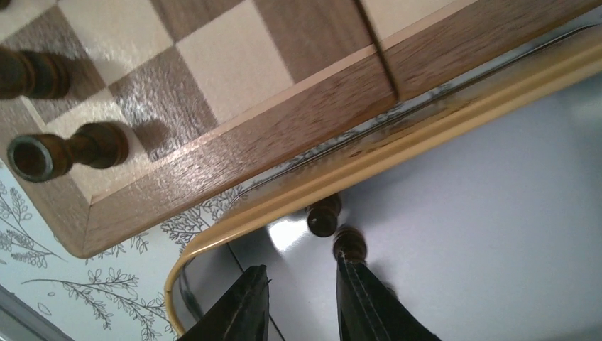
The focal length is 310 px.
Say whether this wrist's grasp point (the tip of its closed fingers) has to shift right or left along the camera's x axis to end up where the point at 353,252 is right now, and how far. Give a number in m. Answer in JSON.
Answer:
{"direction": "right", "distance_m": 0.019}

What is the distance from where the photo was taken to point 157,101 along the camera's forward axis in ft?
0.351

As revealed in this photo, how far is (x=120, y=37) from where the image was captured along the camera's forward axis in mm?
103

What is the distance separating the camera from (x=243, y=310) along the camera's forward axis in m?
0.065

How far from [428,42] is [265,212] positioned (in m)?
0.073

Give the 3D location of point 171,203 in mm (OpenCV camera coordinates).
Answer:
(-50, 12, 115)

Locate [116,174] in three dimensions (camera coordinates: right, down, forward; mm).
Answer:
(-70, 0, 115)

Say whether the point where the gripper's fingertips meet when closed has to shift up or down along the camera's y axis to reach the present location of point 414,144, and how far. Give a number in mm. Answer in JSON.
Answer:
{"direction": "up", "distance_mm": 41}

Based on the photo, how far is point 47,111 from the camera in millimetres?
112

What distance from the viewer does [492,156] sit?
0.123 metres

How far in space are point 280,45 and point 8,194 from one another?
6.10 inches

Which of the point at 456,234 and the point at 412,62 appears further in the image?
the point at 456,234

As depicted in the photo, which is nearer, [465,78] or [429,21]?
[429,21]

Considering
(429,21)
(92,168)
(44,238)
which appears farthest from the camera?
(44,238)

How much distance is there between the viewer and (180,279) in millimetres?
94

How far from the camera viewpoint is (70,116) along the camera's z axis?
111 mm

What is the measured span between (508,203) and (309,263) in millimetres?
89

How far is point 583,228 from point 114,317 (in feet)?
0.743

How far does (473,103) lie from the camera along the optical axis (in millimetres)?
81

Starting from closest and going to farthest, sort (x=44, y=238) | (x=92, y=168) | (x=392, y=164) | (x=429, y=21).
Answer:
(x=392, y=164)
(x=429, y=21)
(x=92, y=168)
(x=44, y=238)

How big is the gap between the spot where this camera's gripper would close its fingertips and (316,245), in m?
0.043

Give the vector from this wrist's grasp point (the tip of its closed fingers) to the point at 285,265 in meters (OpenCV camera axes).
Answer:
(-0.010, 0.009, 0.046)

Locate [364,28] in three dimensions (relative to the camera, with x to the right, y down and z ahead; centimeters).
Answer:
(2.0, -4.6, 9.6)

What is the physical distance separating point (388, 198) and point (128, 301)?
0.141 metres

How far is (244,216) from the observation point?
9.3 cm

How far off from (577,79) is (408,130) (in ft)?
0.131

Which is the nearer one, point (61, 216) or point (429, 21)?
point (429, 21)
